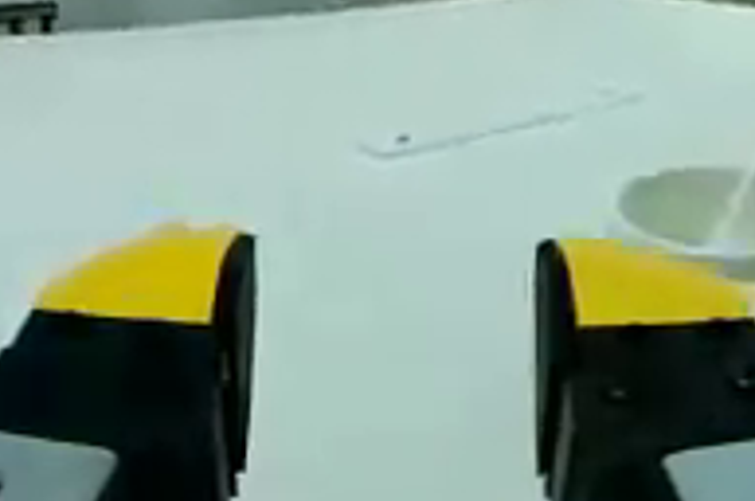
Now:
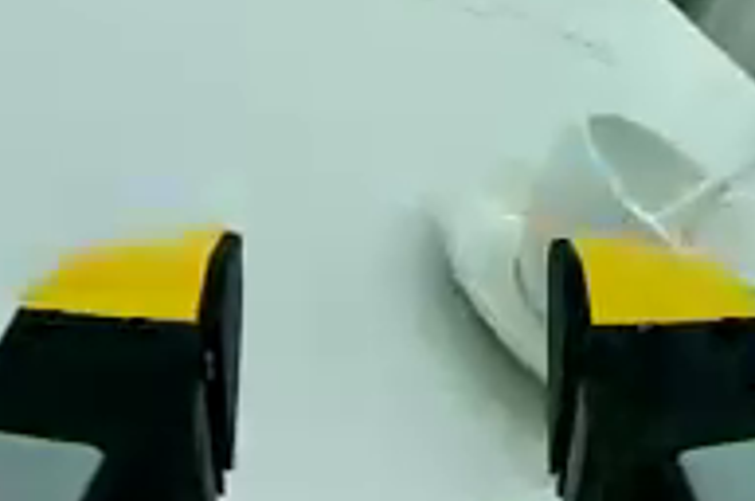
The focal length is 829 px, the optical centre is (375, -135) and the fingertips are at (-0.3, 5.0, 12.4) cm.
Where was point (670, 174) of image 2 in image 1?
[708, 193]
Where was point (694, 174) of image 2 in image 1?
[731, 178]
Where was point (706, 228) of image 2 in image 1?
out of view
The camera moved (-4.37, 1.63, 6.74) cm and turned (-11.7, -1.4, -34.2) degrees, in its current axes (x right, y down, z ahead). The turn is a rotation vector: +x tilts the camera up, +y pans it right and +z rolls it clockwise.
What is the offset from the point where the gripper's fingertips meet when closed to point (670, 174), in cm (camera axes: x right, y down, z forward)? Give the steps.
In image 1: (708, 193)
Lens distortion: too large to triangulate
Depth ≈ 30.2 cm
Right of the camera ≈ 11.9 cm
Down from the camera ≈ 12.4 cm
Offset = (right, down, depth) - fingertips = (11.9, 12.4, 30.2) - (-0.3, 5.0, 12.4) = (12.2, 7.4, 17.8) cm
Is that point where the fingertips would close? no
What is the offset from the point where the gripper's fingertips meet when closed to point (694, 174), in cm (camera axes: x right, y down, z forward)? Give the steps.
In image 1: (731, 178)
Lens distortion: too large to triangulate
Depth ≈ 30.3 cm
Right of the camera ≈ 13.0 cm
Down from the camera ≈ 12.5 cm
Offset = (right, down, depth) - fingertips = (13.0, 12.5, 30.3) - (-0.3, 5.0, 12.4) = (13.3, 7.5, 17.9) cm
Is that point where the fingertips would close? no
